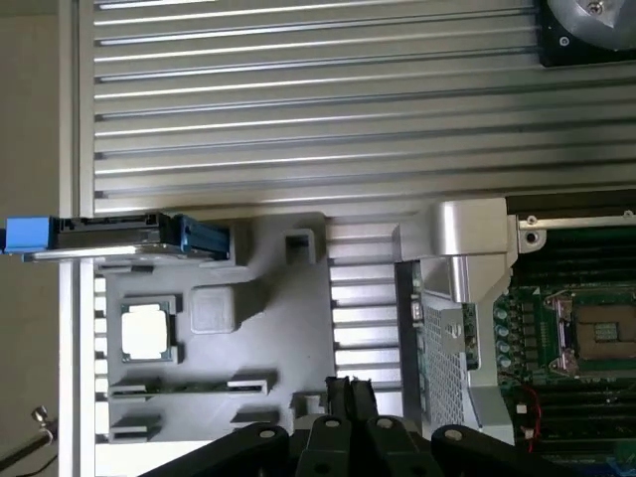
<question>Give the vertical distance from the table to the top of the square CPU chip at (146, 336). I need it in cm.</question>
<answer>about 1.9 cm</answer>
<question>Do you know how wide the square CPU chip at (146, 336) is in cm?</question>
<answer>about 4.6 cm</answer>
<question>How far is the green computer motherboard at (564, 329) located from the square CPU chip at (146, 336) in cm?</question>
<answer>about 37.7 cm</answer>
